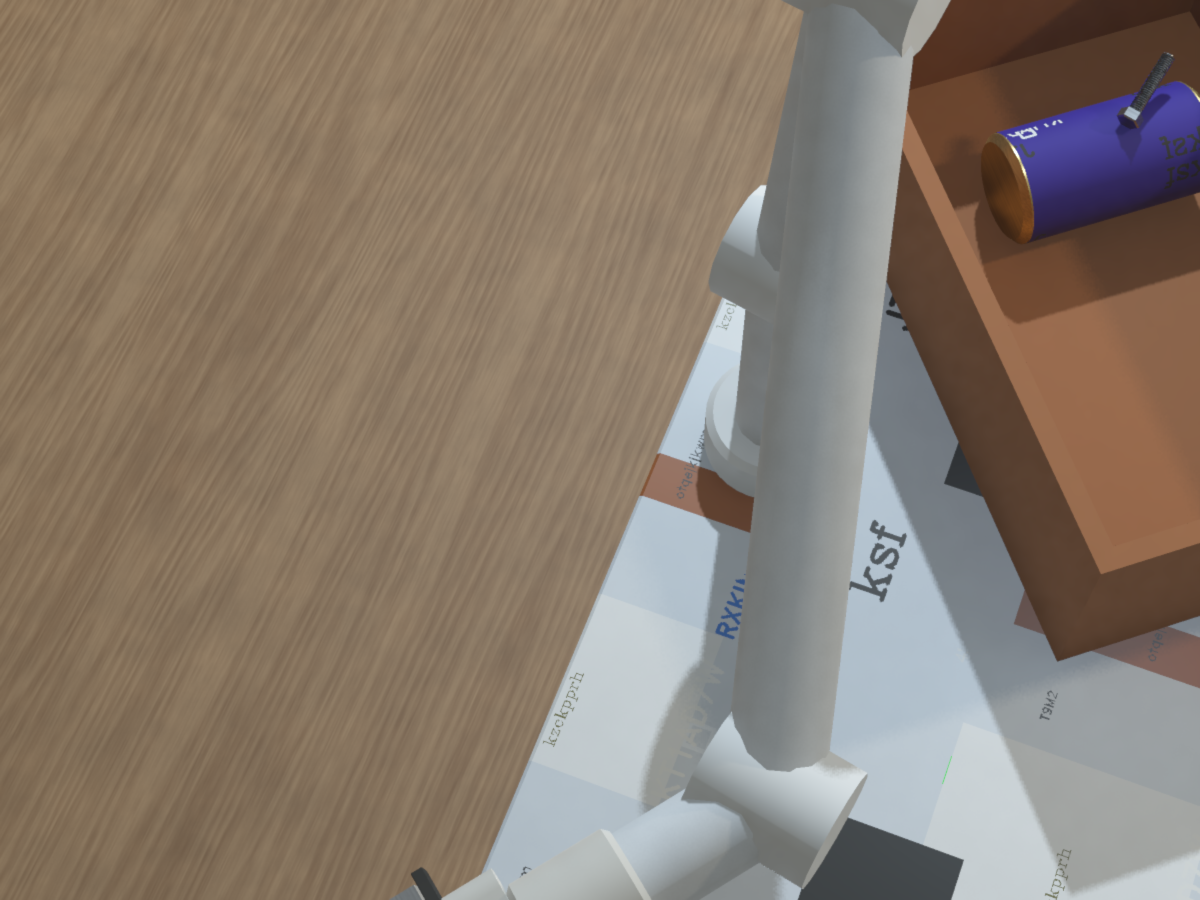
**Question:** The spot at pixel [458, 633] farther than the bolt near [1142, 98] by?
**Answer:** 0.75 m

**Question:** In this picture, how far from the camera is the spot at pixel [1101, 579]?
**Answer:** 1.06 m

**Question:** Say how far the can near [1092, 164] is from the spot at pixel [1150, 482].
**Answer:** 0.18 m

**Question:** Find the distance between the can near [1092, 164] and the camera.
**Answer:** 1.23 m

**Question:** What depth does the camera see the spot at pixel [786, 64] at?
**Answer:** 2.24 m

**Question:** Find the real distance, not the image one, between the bolt near [1142, 98] and the spot at pixel [953, 267].
**Answer:** 0.18 m

